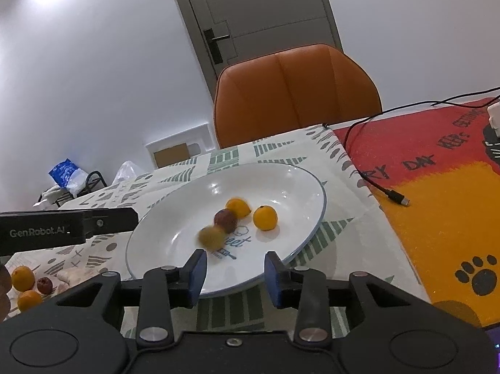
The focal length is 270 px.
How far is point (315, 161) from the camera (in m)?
0.37
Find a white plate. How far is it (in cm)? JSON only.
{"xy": [164, 237], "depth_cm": 30.2}
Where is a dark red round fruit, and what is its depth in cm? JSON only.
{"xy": [225, 217], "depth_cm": 28.4}
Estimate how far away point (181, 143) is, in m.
1.76
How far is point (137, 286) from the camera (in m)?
0.09
